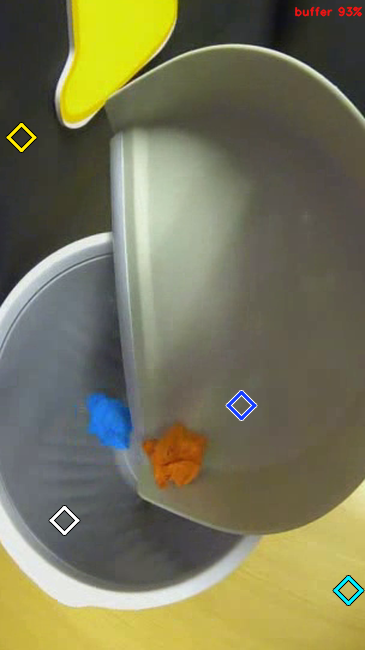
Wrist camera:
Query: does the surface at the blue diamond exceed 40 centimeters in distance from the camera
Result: no
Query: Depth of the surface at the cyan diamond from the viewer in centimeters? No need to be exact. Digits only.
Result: 32
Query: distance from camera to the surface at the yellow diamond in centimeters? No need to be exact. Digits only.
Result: 20
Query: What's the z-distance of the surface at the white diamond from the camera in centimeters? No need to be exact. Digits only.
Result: 24
